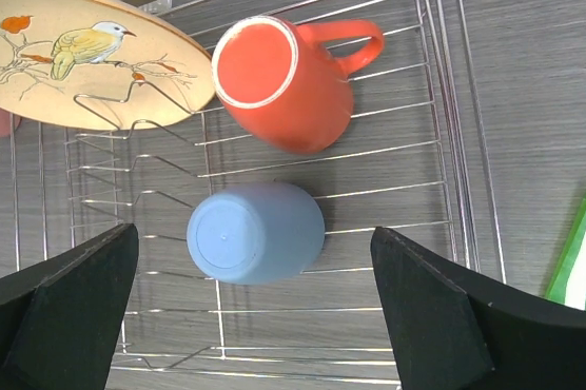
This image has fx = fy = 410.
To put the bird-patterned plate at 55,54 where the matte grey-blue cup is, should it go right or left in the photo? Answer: right
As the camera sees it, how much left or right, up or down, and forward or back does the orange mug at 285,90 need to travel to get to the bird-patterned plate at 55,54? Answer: 16.9 centimeters left, 4.5 centimeters up and 7.4 centimeters forward
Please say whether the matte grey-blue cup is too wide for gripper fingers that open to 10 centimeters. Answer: no
